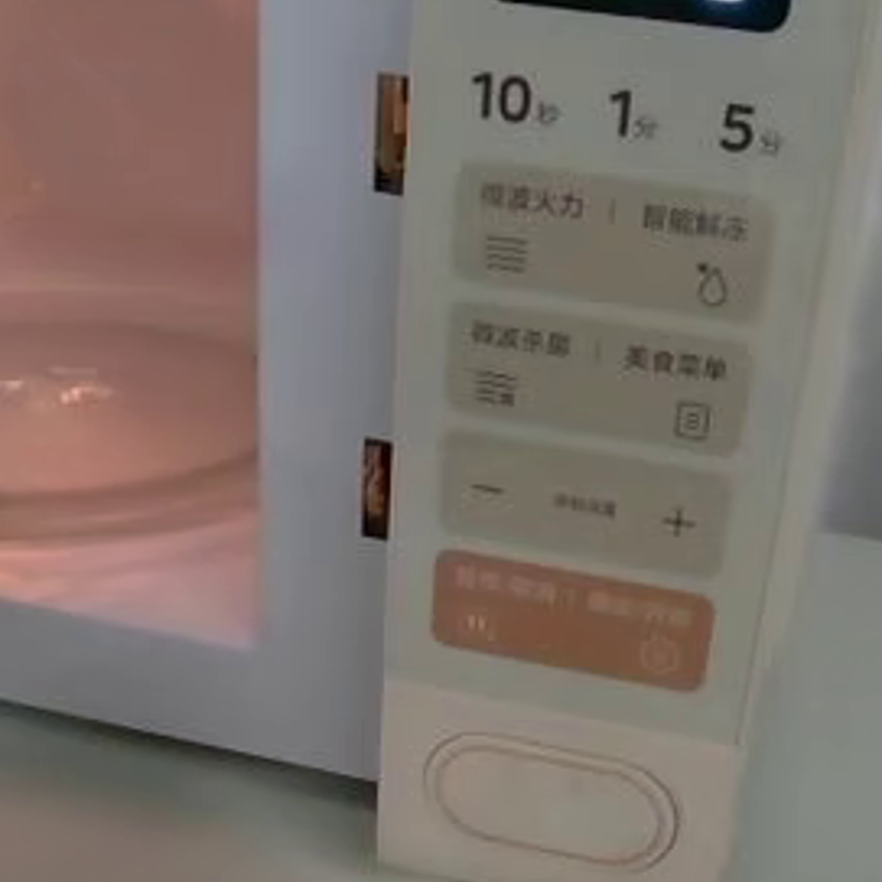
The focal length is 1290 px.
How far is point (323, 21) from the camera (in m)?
0.230
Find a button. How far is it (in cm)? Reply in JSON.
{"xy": [554, 799], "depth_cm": 28.5}
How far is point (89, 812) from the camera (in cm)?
32.6
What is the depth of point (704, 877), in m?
0.287
